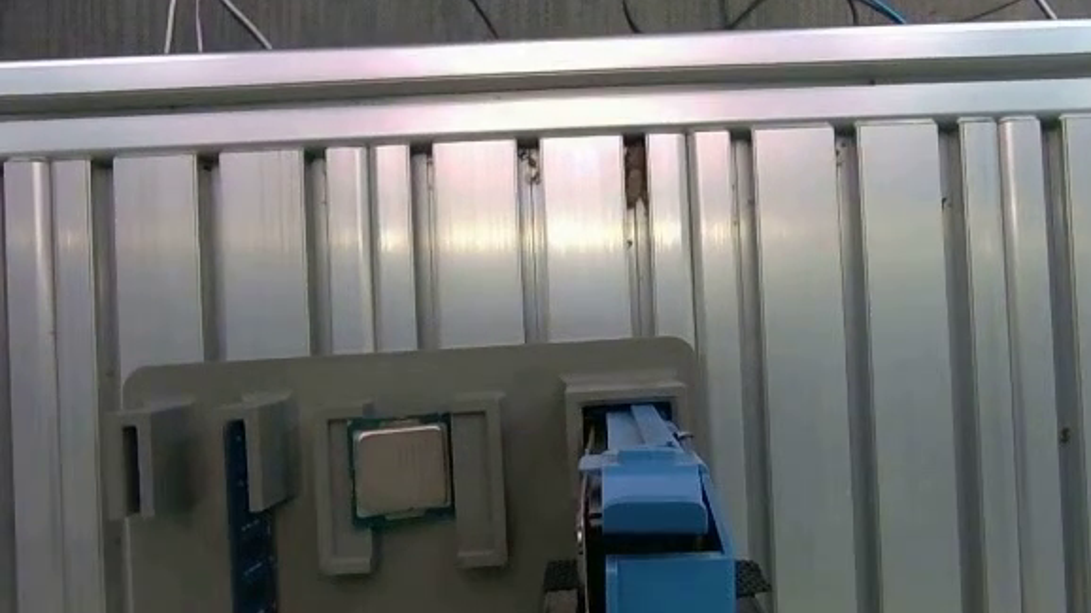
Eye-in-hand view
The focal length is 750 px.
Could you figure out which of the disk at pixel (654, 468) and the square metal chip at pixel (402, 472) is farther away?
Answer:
square metal chip
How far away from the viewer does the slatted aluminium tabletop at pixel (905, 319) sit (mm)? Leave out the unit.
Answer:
282
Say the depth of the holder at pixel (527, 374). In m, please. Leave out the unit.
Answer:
0.27
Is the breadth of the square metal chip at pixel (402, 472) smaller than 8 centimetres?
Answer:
yes
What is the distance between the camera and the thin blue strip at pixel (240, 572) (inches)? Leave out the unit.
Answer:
10
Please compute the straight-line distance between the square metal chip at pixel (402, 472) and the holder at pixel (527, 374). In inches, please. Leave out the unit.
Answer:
2
